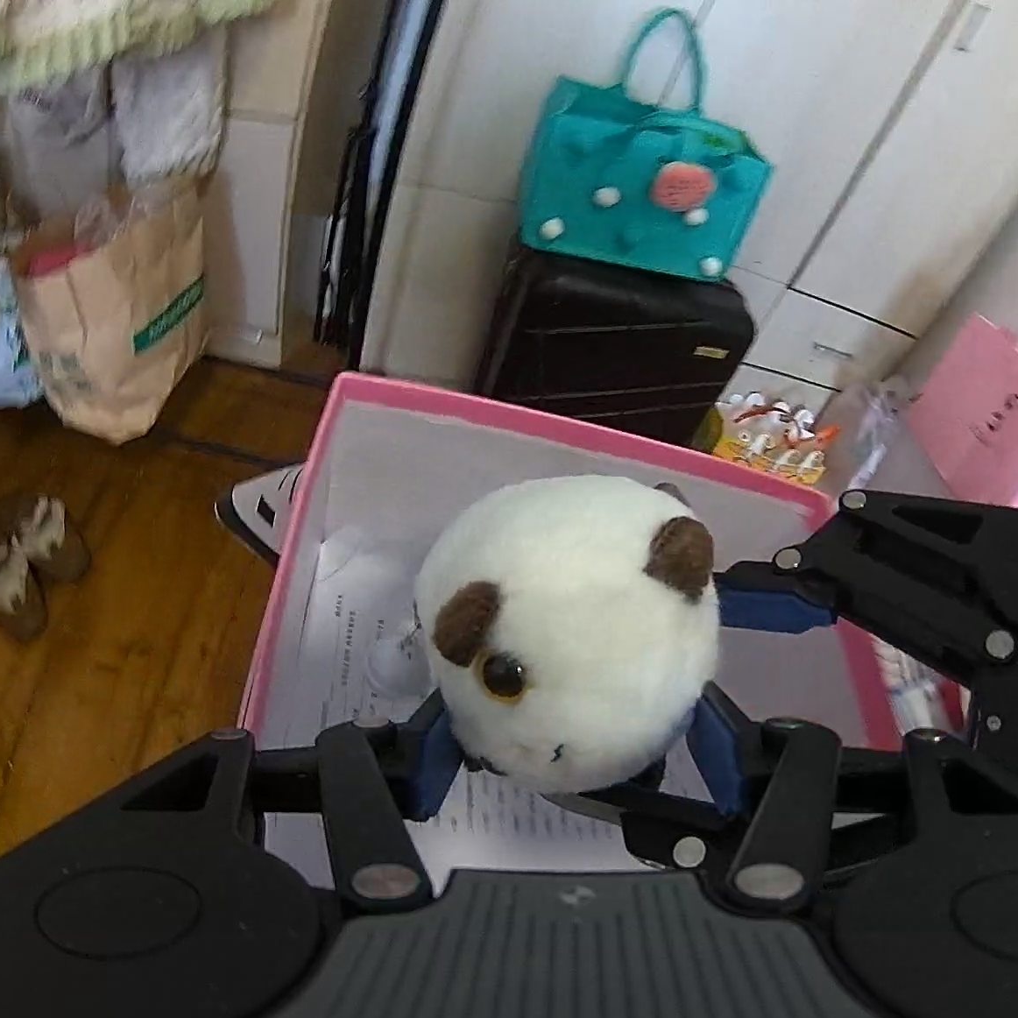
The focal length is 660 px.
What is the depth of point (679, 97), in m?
0.766
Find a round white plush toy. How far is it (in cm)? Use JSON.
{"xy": [570, 623], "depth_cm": 11.3}
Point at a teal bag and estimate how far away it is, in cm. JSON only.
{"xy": [640, 202], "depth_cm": 73.1}
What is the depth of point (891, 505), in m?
0.161
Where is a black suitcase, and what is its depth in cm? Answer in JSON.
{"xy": [614, 334], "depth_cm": 83.7}
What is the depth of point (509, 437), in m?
0.234
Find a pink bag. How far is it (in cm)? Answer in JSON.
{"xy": [1000, 421], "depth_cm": 87.1}
